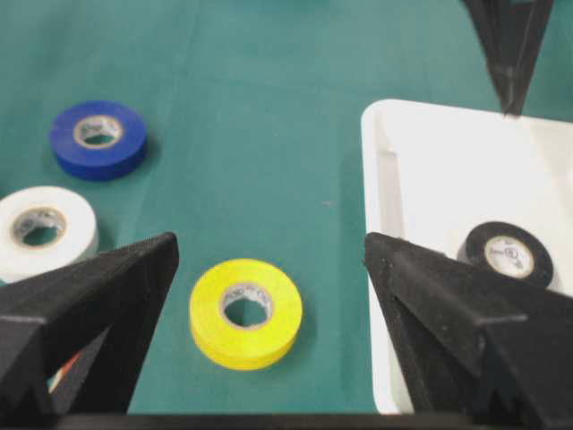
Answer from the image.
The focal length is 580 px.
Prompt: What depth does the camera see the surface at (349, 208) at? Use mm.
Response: 461

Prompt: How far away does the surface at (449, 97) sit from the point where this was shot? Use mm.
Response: 568

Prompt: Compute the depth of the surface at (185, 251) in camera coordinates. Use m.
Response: 0.416

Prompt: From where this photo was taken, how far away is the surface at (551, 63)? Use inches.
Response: 24.8

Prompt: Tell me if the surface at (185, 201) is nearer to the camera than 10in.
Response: no

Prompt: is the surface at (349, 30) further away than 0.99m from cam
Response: no

